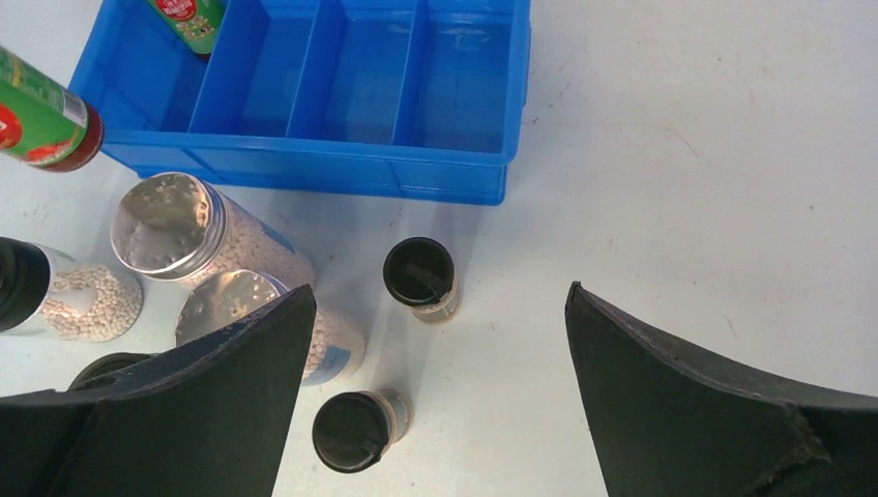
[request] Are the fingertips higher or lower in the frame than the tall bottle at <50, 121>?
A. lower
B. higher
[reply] A. lower
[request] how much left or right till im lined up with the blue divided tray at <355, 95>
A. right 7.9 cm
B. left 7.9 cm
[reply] B. left 7.9 cm
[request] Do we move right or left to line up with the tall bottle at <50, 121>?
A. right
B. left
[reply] B. left
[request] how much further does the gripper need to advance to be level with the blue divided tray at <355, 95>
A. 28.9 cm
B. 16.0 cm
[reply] A. 28.9 cm
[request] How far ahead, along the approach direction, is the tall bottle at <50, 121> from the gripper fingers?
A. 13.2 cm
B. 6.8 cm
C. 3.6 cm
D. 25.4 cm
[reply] A. 13.2 cm
